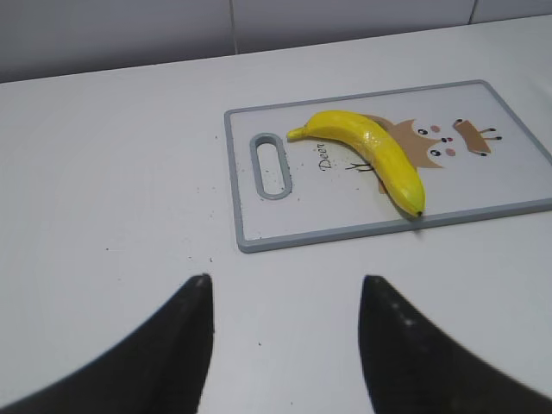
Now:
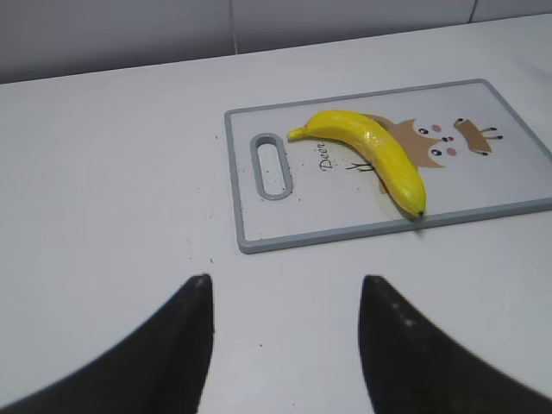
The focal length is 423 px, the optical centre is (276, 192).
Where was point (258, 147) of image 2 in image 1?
[257, 147]
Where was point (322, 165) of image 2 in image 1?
[321, 165]
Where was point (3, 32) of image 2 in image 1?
[4, 31]
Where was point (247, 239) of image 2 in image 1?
[246, 238]
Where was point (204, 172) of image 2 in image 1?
[204, 172]
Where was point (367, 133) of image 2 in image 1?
[367, 133]
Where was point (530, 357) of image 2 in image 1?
[528, 357]
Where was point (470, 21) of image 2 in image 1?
[470, 22]
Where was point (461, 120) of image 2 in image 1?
[460, 121]
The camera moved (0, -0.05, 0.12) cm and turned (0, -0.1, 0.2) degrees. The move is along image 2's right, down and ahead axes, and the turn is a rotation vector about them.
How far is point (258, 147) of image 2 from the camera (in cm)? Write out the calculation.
In image 1: (257, 147)
Lens distortion: small
Without the rotation = (257, 147) rotated by (0, 0.1, -0.2) degrees = (258, 147)
Disparity in x = 258 − 258 = 0 px, too small to triangulate
Depth ≈ 52.9 cm
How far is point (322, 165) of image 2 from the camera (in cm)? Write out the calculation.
In image 1: (321, 165)
Lens distortion: small
Without the rotation = (321, 165) rotated by (0, 0.1, -0.2) degrees = (322, 165)
Disparity in x = 322 − 322 = 0 px, too small to triangulate
Depth ≈ 50.0 cm
